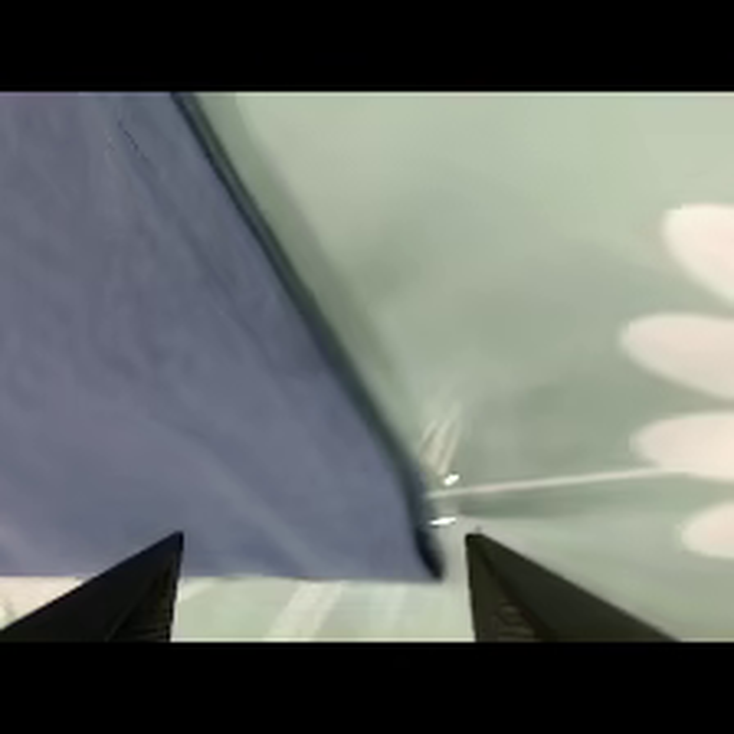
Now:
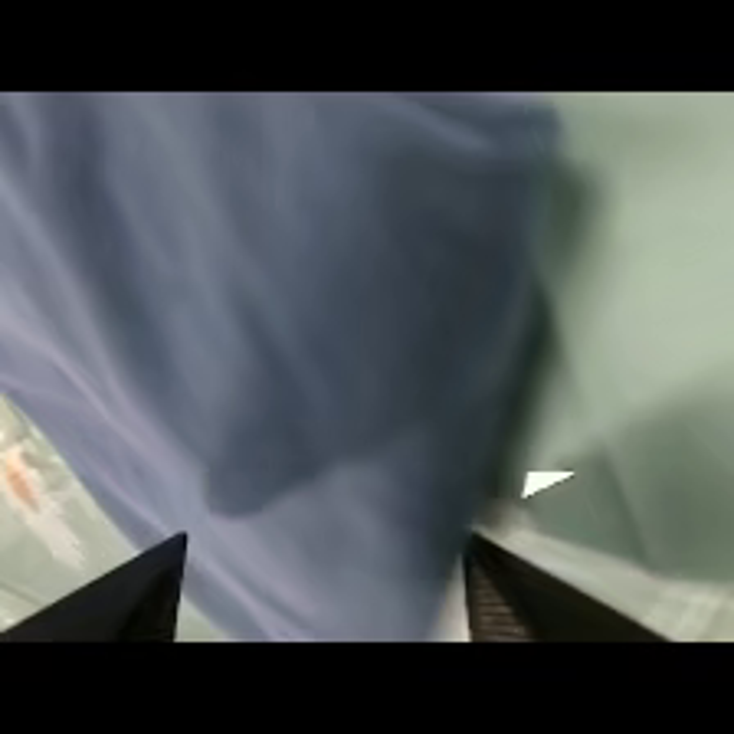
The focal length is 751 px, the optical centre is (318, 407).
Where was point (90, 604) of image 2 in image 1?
on the gripper
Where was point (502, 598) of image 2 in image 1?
on the gripper
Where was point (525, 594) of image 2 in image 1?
on the gripper
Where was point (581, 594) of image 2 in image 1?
on the gripper
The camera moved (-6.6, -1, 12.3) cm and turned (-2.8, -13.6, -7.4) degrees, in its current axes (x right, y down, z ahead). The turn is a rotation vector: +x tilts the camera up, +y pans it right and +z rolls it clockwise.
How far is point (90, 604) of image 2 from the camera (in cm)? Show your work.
Same point in image 1: it moves with the camera, so can't triangulate
Estimated depth ≈ 14.6 cm
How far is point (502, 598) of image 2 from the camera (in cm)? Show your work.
Same point in image 1: it moves with the camera, so can't triangulate
Estimated depth ≈ 16.6 cm
